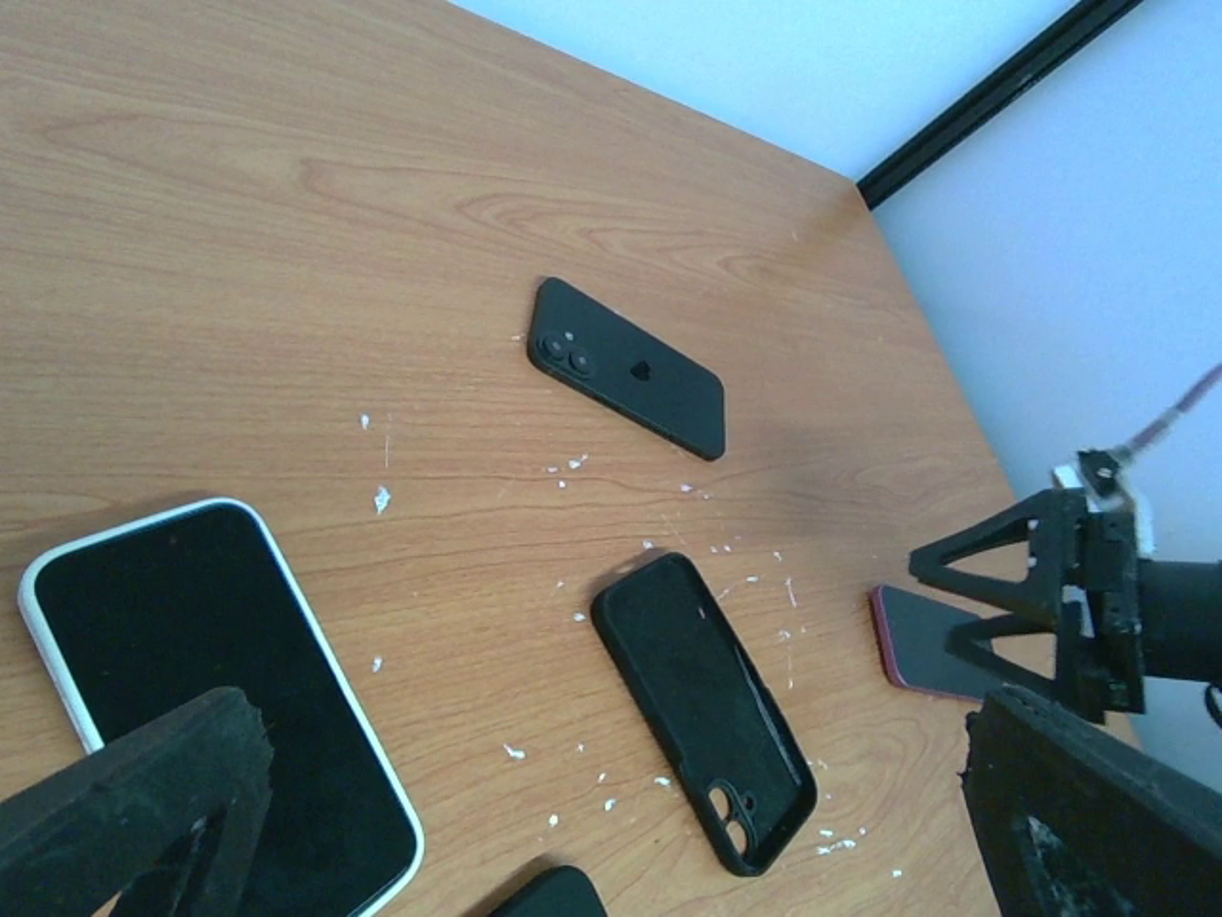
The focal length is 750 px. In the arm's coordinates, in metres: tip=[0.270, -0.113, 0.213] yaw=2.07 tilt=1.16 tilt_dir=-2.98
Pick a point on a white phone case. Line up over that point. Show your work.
White phone case: at (73, 707)
Spot straight below the gripper: (220, 873)
Gap right in the image ≈ -0.055 m
Gap up in the image ≈ 0.038 m
Image right, in the arm's axes = (cos(yaw), sin(yaw)) = (cos(2.07), sin(2.07)) = (-0.479, 0.878)
Image up, in the arm's axes = (-sin(yaw), cos(yaw)) = (-0.878, -0.479)
Move = gap right × image right + gap up × image up = -0.055 × (-0.479, 0.878) + 0.038 × (-0.878, -0.479) = (-0.007, -0.066) m
Target = tip + move = (0.270, -0.113) + (-0.007, -0.066) = (0.263, -0.179) m
Distance to move = √((-0.007)² + (-0.066)²) = 0.066 m
Lined up before the move (within 0.02 m)? 0.066 ≥ 0.02, so no
